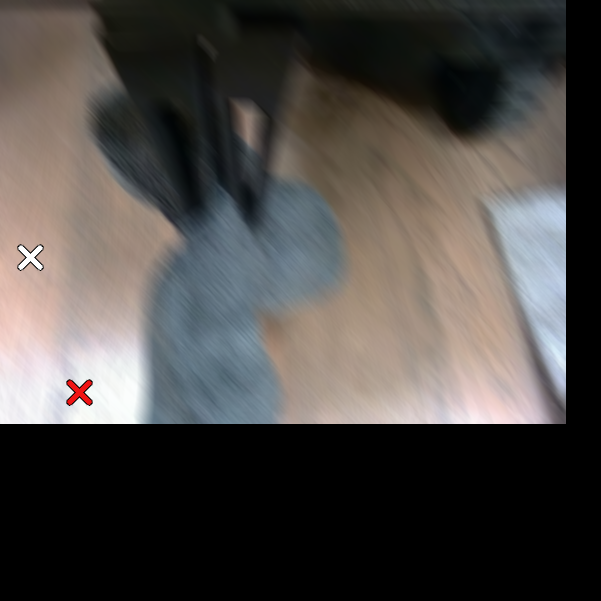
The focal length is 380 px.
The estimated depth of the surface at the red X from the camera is 39.0 cm.
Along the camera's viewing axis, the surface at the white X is 44.3 cm out.
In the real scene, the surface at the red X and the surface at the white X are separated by 17.5 cm, point to point.
